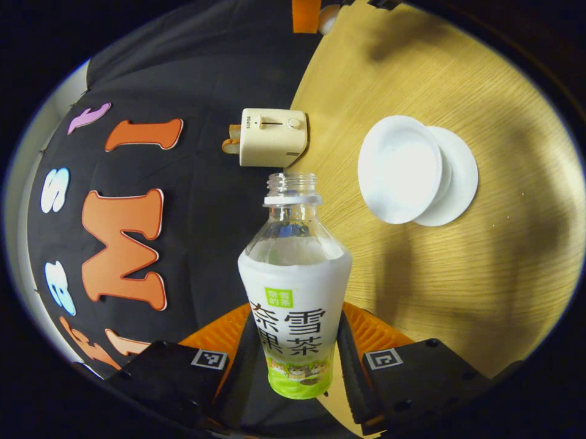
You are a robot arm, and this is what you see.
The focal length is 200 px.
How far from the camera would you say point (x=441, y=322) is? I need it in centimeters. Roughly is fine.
12cm

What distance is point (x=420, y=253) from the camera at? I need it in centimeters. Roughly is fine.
16cm

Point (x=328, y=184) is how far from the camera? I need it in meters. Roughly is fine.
0.34m

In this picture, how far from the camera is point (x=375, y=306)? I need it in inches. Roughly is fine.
9in

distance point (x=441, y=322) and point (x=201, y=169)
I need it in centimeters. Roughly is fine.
66cm

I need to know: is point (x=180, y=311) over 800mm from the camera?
no

